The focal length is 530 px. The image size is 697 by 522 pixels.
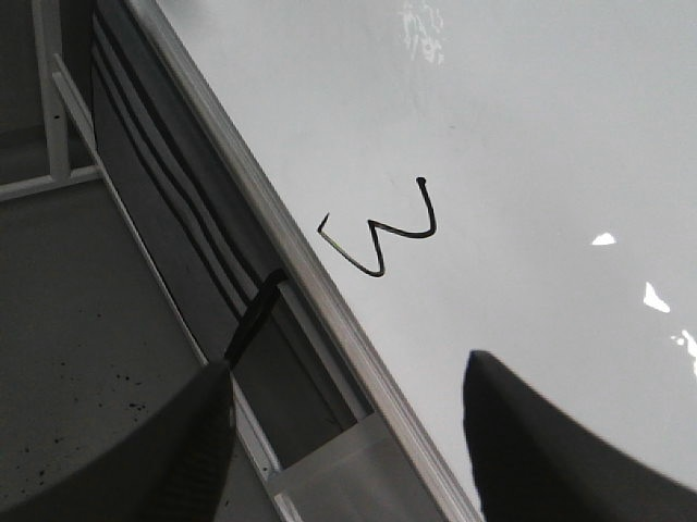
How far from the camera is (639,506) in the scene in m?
0.06

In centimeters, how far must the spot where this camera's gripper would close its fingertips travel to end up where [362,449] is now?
35.9

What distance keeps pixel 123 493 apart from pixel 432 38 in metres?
0.31

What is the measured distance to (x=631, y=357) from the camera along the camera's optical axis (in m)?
0.27

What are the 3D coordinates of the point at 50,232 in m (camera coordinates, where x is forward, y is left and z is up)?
(1.154, 0.649, 0.038)

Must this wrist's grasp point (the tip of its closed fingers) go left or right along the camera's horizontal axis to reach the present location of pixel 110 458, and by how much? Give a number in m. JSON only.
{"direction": "left", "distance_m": 0.035}

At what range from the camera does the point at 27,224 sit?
114.5 centimetres

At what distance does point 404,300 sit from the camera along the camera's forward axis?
1.084 ft

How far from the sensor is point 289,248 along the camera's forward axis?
0.36m

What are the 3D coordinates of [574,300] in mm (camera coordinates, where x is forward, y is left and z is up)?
(286, -118, -27)

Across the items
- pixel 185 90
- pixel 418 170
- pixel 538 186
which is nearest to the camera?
pixel 538 186

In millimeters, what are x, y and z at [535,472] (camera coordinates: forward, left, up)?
(80, -27, -33)

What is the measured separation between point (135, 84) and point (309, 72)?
289 mm

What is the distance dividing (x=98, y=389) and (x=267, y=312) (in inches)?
26.99

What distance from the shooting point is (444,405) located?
0.32 meters

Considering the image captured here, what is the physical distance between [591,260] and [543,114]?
0.273 feet

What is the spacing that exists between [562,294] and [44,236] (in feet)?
3.79

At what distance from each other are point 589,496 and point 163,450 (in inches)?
2.25

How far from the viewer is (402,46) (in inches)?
13.11

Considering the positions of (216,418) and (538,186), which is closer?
(216,418)

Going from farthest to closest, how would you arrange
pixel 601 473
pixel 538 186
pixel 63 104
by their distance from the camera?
pixel 63 104, pixel 538 186, pixel 601 473

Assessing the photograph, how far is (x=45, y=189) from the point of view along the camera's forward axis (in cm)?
115.0

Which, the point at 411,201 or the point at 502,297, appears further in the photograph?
the point at 411,201

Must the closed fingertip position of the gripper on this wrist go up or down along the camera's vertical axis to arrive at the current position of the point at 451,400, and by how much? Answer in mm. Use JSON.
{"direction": "down", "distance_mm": 58}

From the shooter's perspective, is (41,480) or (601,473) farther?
(41,480)

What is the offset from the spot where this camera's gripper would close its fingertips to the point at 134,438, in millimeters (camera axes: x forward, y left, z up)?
(-36, 34, 3)

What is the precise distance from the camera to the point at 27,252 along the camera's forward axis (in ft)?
3.67
